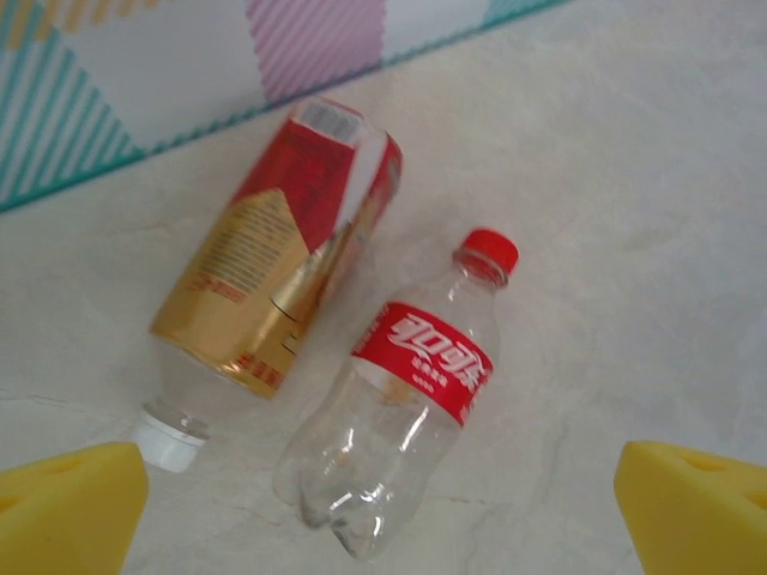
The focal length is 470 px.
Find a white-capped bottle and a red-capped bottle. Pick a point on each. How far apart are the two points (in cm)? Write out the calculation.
White-capped bottle: pixel (277, 306), depth ~ 19.9 cm
Red-capped bottle: pixel (402, 413), depth ~ 19.6 cm
Difference across the image ~ 6.9 cm
Depth difference = 19.9 - 19.6 = 0.3 cm
Distance = sqrt(difference across the image**2 + depth difference**2) = sqrt(6.9**2 + 0.3**2) = 6.9 cm
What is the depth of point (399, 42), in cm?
32.4
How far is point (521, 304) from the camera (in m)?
0.272
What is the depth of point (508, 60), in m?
0.329
